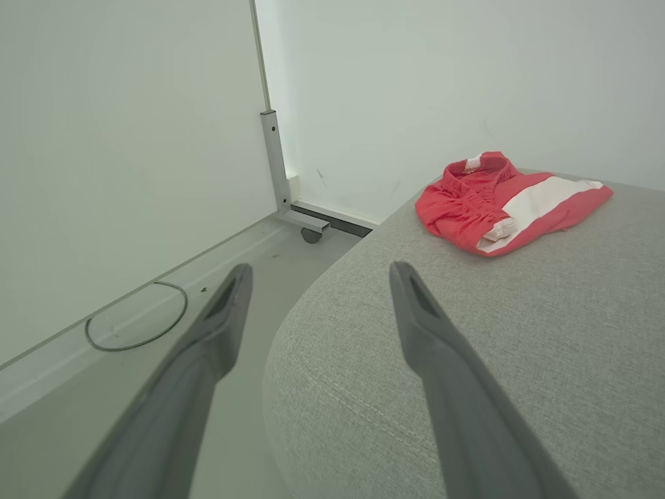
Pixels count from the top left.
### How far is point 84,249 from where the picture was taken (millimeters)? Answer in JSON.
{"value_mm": 650}

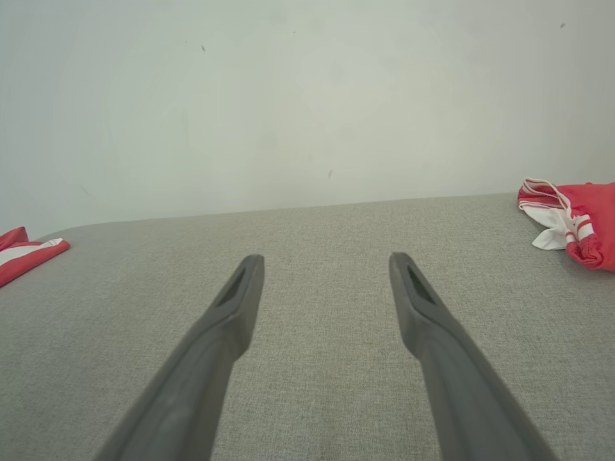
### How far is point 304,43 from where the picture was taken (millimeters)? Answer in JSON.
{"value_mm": 526}

